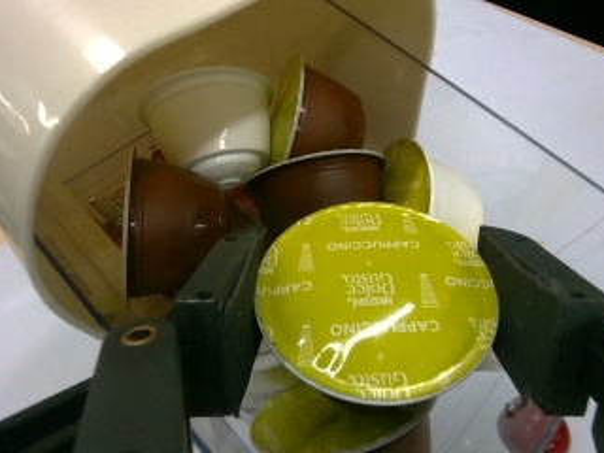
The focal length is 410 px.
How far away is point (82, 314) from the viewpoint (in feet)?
0.281

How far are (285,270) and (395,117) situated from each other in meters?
0.093

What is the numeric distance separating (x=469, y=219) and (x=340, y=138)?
0.174 feet

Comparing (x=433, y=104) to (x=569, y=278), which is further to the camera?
(x=433, y=104)

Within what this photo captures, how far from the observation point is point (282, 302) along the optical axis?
0.087 meters

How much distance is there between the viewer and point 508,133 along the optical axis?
1.087 feet

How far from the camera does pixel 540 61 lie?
379 millimetres

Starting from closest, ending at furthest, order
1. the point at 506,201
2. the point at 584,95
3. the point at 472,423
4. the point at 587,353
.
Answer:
the point at 587,353
the point at 472,423
the point at 506,201
the point at 584,95

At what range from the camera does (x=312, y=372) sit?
0.077 metres

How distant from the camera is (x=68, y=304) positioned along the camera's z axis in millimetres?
83

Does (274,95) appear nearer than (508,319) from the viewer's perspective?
No

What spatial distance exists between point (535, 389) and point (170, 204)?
106mm

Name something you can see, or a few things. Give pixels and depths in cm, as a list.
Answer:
- green-lidded capsule (376, 301): 8.3 cm
- cream dispenser (80, 104): 6.6 cm

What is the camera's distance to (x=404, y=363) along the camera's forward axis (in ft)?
0.249

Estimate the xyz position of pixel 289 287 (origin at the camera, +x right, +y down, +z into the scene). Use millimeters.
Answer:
(-2, 13, 88)

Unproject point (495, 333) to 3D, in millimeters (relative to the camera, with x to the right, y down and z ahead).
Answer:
(39, 22, 80)

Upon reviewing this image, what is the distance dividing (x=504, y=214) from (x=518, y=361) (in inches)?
9.33

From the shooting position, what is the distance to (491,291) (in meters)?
0.085
